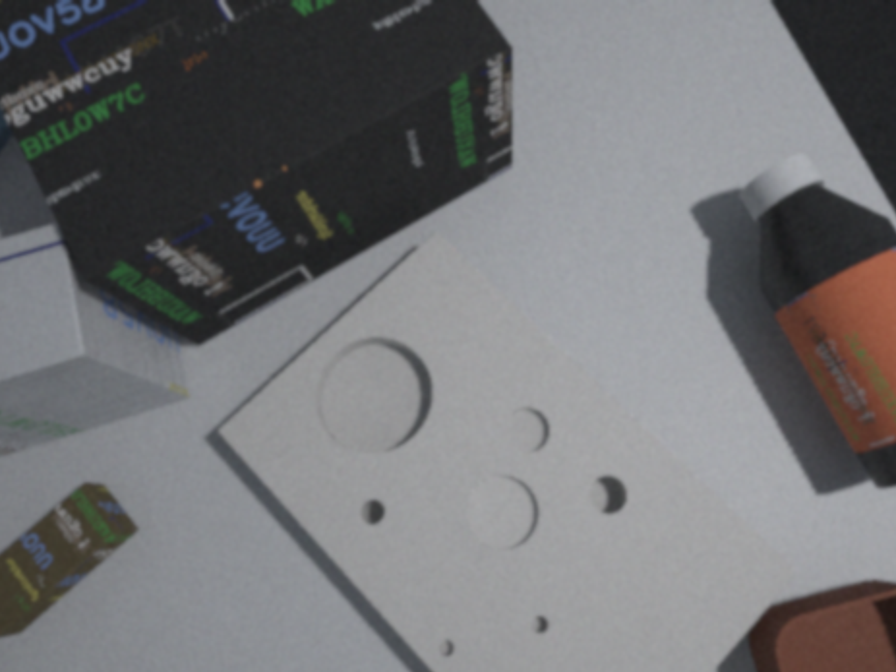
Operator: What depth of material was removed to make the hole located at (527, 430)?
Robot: 0.004 m
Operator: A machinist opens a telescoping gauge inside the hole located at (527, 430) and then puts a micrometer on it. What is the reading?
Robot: 0.018 m
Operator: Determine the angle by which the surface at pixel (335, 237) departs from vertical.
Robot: 0 deg
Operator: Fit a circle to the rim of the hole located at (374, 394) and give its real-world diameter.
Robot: 0.047 m
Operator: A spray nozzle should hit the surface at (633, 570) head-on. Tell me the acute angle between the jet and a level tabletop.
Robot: 90 deg
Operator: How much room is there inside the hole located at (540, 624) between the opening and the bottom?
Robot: 0.006 m
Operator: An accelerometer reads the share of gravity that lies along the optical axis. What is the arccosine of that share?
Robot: 16 deg
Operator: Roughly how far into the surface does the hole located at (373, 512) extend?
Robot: 0.015 m
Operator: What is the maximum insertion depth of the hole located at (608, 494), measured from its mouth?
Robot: 0.012 m
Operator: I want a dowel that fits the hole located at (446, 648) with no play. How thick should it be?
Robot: 0.006 m
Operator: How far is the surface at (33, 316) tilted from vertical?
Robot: 90 deg
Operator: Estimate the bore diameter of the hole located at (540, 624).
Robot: 0.006 m
